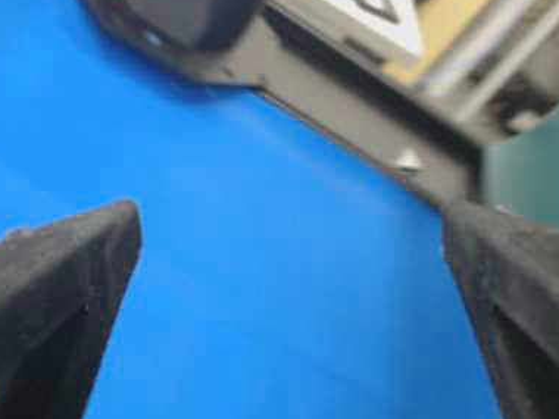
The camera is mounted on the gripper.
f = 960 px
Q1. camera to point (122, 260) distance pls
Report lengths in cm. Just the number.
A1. 15.0

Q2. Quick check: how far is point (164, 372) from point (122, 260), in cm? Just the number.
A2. 40.7

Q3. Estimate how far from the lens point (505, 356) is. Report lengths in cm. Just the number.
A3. 13.5

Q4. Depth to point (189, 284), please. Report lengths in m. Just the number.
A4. 0.606

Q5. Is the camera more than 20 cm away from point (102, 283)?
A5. no

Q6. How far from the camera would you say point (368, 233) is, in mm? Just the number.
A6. 773

